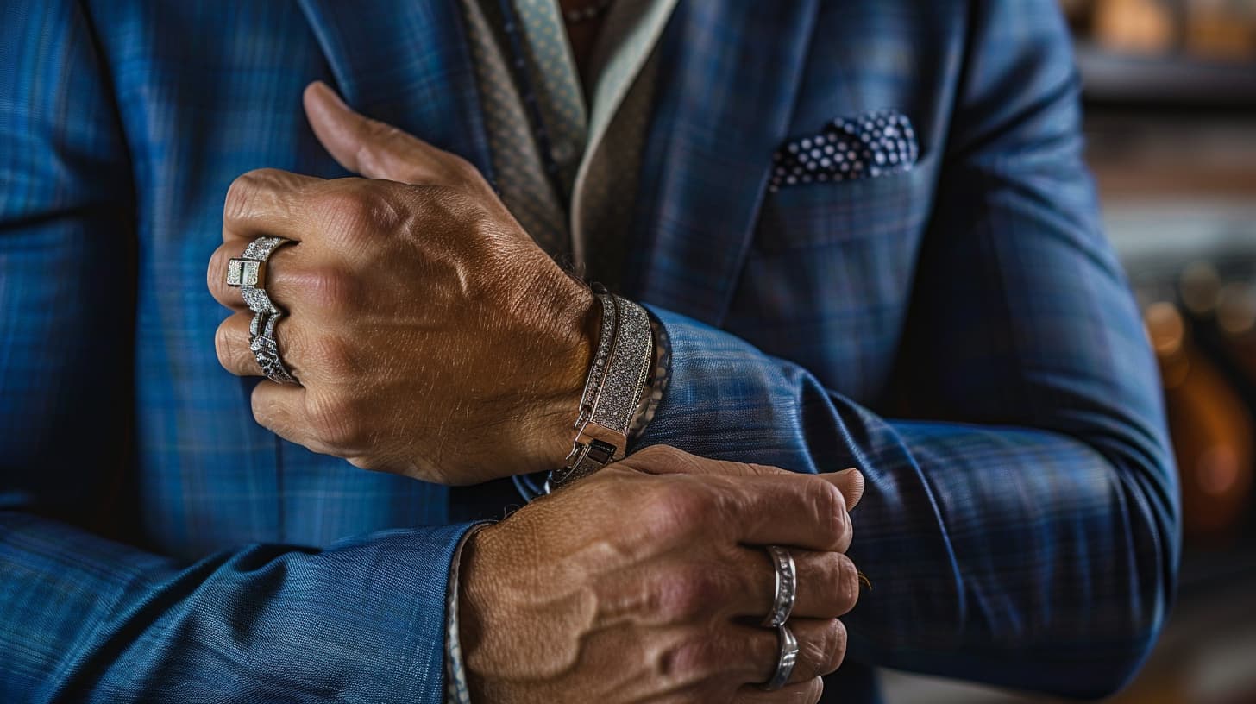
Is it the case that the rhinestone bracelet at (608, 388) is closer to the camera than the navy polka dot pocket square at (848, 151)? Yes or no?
yes
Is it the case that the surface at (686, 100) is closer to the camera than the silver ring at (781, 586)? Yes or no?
no
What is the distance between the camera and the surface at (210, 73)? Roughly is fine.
I'd estimate 45cm.
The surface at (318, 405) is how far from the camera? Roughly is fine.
40cm.
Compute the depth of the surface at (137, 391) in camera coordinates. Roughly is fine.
46cm.
